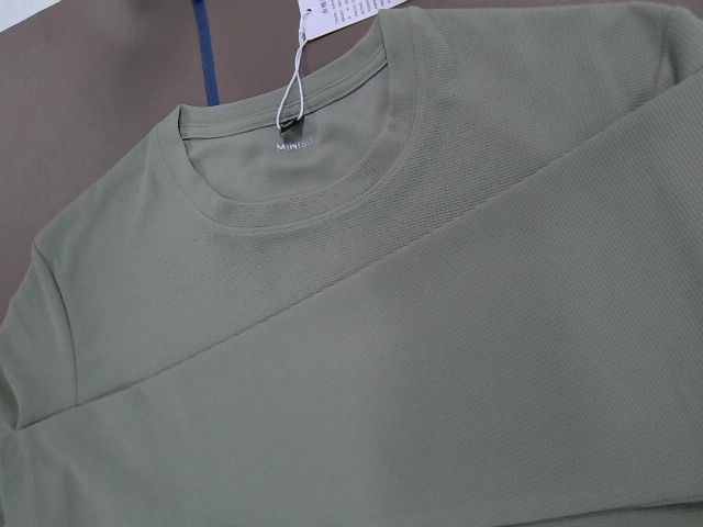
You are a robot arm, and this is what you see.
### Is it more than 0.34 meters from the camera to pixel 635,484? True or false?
False

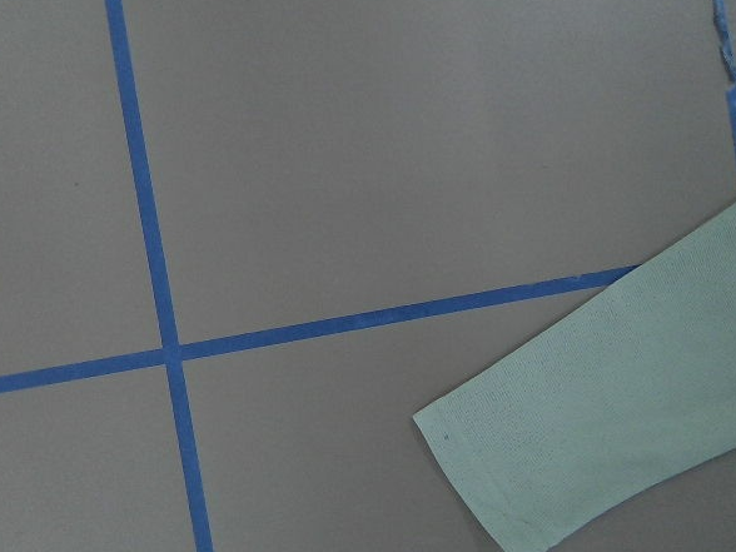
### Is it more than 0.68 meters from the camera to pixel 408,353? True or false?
False

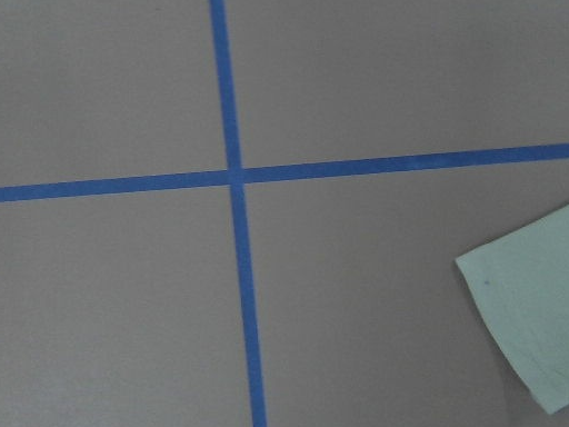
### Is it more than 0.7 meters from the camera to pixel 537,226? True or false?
False

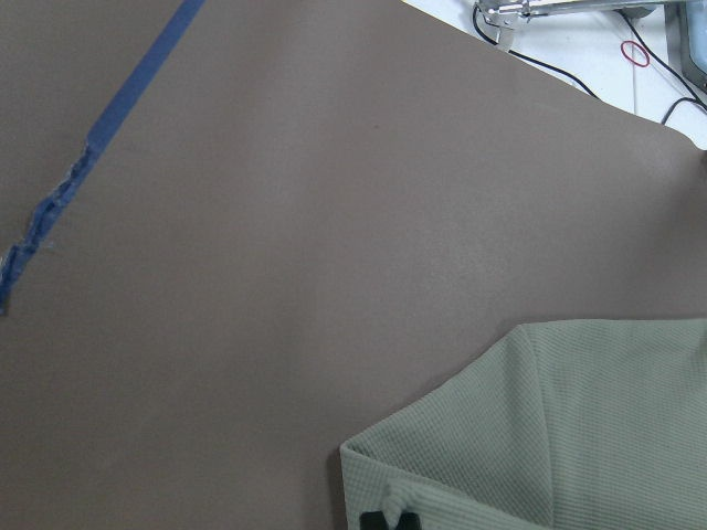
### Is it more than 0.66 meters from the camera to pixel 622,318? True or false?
False

